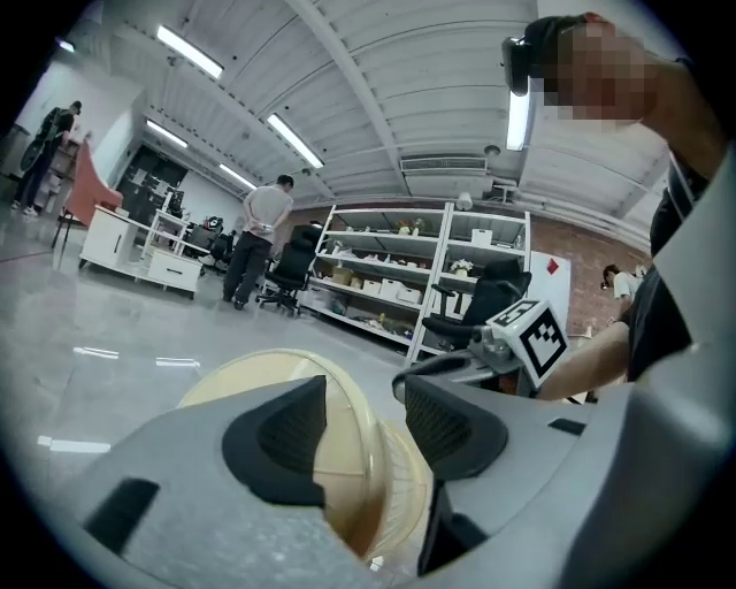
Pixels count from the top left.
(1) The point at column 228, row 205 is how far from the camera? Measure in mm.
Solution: 4408 mm.
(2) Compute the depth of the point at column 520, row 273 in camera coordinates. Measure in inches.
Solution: 43.6 in.
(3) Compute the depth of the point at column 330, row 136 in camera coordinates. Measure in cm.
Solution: 232.4 cm.
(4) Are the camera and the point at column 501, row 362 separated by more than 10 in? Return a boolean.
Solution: False
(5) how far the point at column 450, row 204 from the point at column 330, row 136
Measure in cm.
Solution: 228.2 cm.
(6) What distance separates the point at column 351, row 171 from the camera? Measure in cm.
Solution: 318.6 cm.
